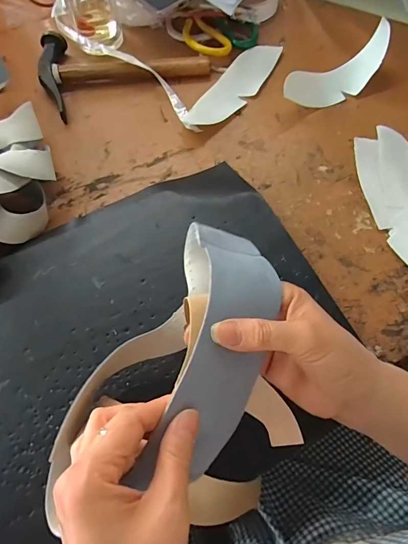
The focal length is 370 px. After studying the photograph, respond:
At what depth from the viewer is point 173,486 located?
202 millimetres

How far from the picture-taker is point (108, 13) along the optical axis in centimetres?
53.7

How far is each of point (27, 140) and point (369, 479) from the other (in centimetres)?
54.1

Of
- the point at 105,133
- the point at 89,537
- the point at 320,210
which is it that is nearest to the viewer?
the point at 89,537

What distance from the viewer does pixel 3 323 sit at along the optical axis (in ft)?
1.232

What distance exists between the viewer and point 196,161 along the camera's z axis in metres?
0.478

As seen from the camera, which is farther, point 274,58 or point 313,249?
point 274,58

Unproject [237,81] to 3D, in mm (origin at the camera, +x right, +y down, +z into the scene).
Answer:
(47, -269, 526)

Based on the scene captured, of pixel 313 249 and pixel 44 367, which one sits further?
pixel 313 249

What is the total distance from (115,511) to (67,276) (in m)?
0.257

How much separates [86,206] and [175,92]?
0.681ft

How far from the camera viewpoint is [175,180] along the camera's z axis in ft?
1.533

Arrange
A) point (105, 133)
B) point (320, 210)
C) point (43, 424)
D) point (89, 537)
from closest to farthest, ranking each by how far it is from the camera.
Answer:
point (89, 537) → point (43, 424) → point (320, 210) → point (105, 133)

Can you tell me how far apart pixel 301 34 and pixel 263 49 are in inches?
3.20

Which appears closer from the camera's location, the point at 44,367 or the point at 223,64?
the point at 44,367

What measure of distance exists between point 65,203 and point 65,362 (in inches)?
7.82

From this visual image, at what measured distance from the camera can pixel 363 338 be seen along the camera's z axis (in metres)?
0.387

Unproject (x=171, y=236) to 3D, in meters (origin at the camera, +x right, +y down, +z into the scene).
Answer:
(-0.036, -0.039, 0.409)

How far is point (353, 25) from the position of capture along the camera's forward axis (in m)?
0.554

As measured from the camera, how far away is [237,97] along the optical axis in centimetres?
51.7

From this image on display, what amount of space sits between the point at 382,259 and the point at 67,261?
0.350m

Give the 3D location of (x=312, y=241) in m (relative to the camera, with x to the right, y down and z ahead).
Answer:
(0.126, -0.036, 0.432)

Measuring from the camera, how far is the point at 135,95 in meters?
0.516
